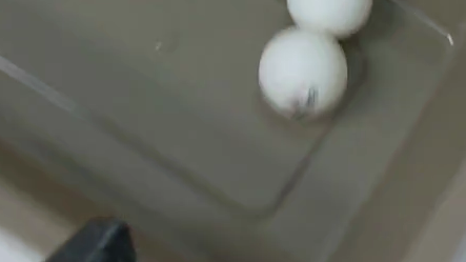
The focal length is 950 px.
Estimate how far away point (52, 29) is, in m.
0.443
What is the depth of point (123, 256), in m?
0.107
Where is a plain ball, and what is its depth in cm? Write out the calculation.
Position in the image: (302, 64)
Edges: (303, 29), (303, 118)
Size in pixels = 118 - 29 = 89 px
Actual size ≈ 4.0 cm
Depth = focal length · actual size / size in pixels = 950 · 4.0 / 89 = 42.7 cm
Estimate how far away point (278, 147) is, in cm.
44.4
